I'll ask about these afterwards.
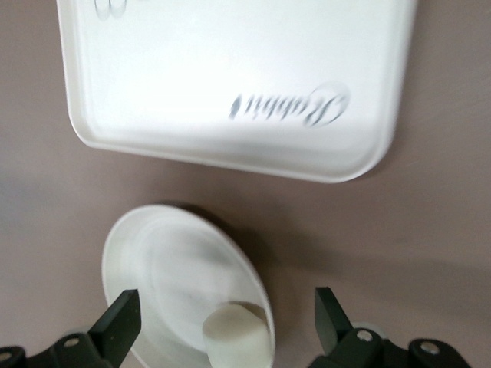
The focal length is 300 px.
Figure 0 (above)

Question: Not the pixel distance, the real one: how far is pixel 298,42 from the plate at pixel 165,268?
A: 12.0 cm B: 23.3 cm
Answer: B

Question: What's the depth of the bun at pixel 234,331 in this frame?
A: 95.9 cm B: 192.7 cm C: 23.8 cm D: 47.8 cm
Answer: C

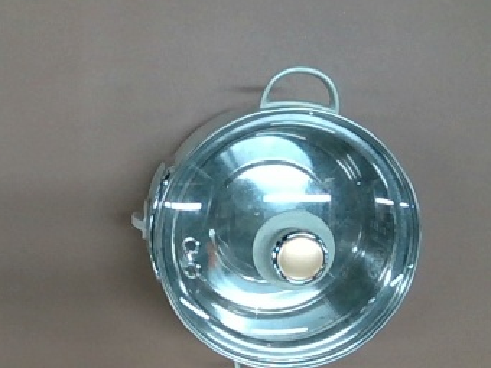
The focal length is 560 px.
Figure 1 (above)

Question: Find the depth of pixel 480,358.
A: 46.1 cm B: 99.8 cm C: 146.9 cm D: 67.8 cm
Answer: D

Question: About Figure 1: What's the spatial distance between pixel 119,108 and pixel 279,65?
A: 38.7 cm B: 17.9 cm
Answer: B

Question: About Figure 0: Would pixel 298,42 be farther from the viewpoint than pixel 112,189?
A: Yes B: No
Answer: B

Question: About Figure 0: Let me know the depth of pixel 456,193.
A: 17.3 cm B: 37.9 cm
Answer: A

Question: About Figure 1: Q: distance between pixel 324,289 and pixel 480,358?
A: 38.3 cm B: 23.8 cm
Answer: B

